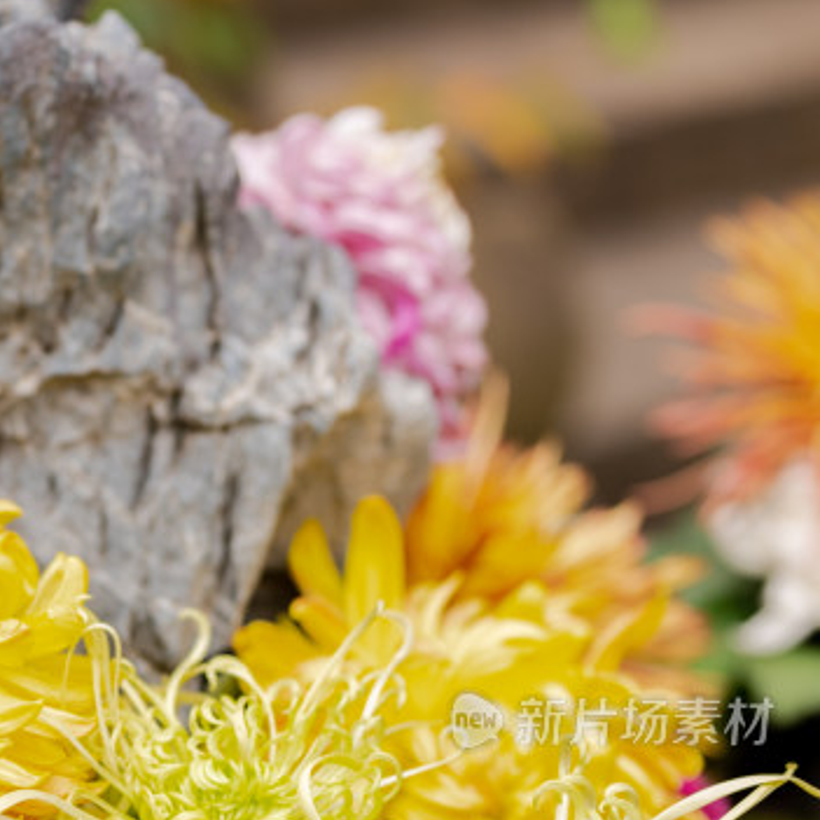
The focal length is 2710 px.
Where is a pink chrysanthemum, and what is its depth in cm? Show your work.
Location: (381, 239)
Endpoints: (300, 117), (480, 381)
Size in pixels = √((480 - 300)² + (381 - 117)²) = 320 px
True size ≈ 9.7 cm
Distance from the camera = focal length · true size / size in pixels = 2710 · 9.7 / 320 = 82.1 cm
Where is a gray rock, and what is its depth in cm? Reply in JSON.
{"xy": [22, 251], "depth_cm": 70.8}
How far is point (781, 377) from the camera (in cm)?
96.6
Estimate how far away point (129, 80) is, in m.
0.71
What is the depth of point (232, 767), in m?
0.63
